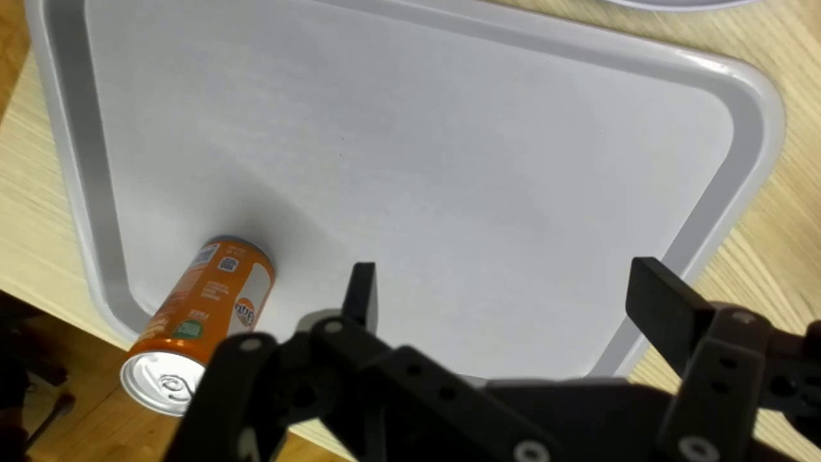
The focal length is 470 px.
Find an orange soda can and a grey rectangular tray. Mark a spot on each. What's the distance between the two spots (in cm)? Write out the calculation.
Orange soda can: at (205, 296), depth: about 27.8 cm
Grey rectangular tray: at (417, 160), depth: about 29.2 cm
Offset in the image plane: about 15.0 cm
Depth offset = 29.2 - 27.8 = 1.4 cm
Distance = sqrt(offset in the image plane^2 + depth offset^2) = sqrt(15.0^2 + 1.4^2) = 15.1 cm
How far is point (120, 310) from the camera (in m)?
0.36
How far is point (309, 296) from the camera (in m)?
0.36
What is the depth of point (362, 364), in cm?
9.7
